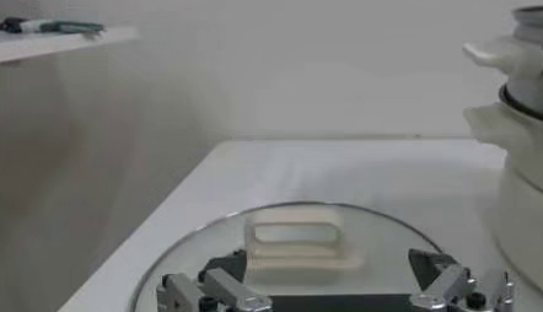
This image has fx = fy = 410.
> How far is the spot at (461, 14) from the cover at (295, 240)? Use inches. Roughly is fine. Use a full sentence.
As the crow flies, the spot at (461, 14) to the cover at (295, 240) is 19 inches.
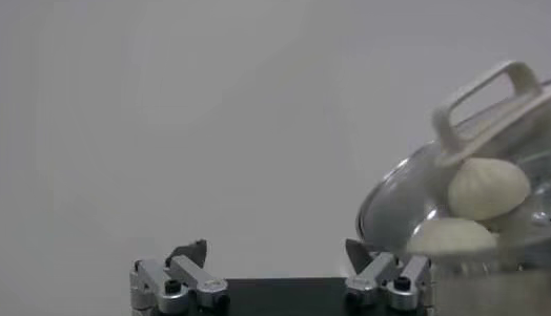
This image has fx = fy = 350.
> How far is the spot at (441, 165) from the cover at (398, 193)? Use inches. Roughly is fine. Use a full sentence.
As the crow flies, the spot at (441, 165) to the cover at (398, 193) is 2 inches.
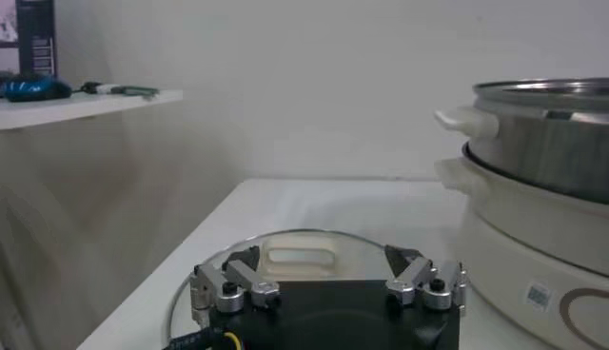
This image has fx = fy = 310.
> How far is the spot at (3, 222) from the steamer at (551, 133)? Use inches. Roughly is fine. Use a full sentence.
As the crow flies, the spot at (3, 222) to the steamer at (551, 133) is 52 inches.
